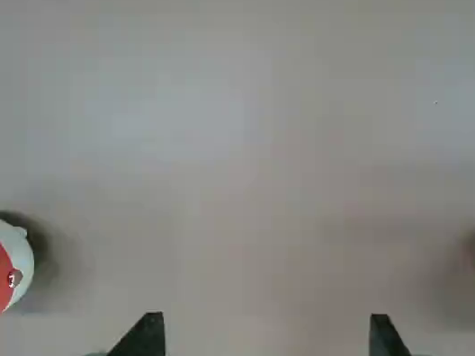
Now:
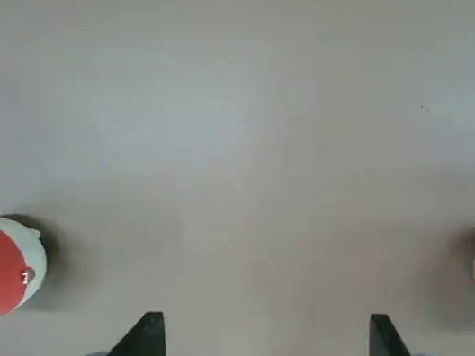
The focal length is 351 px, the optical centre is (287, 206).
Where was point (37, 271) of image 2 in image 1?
[24, 273]
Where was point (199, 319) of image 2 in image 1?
[198, 322]
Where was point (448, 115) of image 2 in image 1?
[461, 111]
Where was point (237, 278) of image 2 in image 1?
[239, 279]
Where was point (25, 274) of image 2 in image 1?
[12, 277]
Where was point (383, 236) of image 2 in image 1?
[392, 236]
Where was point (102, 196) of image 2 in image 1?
[94, 192]
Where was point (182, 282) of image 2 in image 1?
[180, 284]
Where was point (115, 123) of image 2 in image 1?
[110, 114]
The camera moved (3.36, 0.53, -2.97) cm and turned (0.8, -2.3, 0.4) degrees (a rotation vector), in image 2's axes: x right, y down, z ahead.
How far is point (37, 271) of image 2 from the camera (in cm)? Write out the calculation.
In image 1: (24, 273)
Lens distortion: small
With the camera's turn undone = (24, 273) rotated by (-0.8, 2.3, -0.4) degrees = (45, 278)
Disparity in x = 45 - 37 = 8 px, too small to triangulate
Depth ≈ 55.8 cm
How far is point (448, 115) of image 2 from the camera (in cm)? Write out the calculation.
In image 1: (461, 111)
Lens distortion: small
With the camera's turn undone = (461, 111) rotated by (-0.8, 2.3, -0.4) degrees = (478, 113)
Disparity in x = 478 - 448 = 30 px
Pixels from centre = 478 - 287 = 191 px
Depth = (focal length × move right - pixels from centre × move ahead) / disparity = (351 × 3.36 - 191 × (-2.97)) / 30 = (1179.36 - (-567.27)) / 30 = 1746.63 / 30 = 58.2 cm
